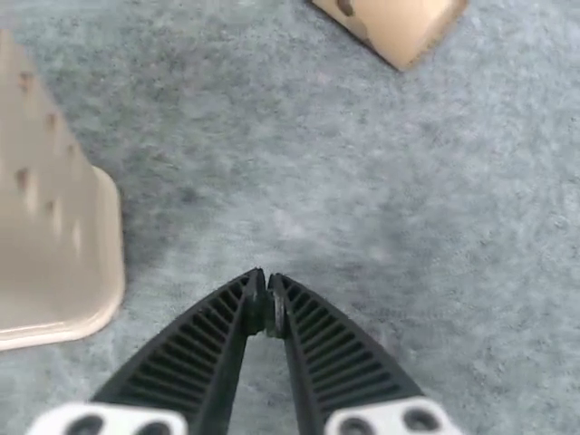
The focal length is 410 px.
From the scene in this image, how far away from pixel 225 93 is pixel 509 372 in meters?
0.178

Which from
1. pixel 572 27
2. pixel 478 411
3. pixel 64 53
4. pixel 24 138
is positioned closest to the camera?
pixel 24 138

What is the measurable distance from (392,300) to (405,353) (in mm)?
22

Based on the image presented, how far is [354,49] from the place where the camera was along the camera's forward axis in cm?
22.6

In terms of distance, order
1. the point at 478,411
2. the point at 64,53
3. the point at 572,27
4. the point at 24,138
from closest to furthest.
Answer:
the point at 24,138 → the point at 478,411 → the point at 64,53 → the point at 572,27

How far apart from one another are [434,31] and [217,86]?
10.8 cm

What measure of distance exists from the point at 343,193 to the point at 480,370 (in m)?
0.094

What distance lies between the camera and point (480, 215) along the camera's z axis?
198 millimetres

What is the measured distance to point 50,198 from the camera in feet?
0.361

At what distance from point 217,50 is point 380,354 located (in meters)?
0.176

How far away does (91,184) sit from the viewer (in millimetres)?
154

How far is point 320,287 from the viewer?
17.4cm

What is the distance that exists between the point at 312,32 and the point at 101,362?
0.190 m

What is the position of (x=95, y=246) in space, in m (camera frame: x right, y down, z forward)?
(-0.070, 0.013, 0.153)

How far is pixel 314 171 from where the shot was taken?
0.637ft

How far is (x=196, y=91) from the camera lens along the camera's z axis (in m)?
0.202

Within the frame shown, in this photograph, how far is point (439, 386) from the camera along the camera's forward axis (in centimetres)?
16.6

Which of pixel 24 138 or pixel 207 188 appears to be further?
pixel 207 188

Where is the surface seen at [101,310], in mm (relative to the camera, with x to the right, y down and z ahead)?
(-70, 37, 157)

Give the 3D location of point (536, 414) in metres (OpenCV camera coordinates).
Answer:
(0.102, 0.082, 0.167)

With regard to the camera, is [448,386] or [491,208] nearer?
[448,386]

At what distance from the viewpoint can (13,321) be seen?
137mm

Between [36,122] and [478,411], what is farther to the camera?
[478,411]
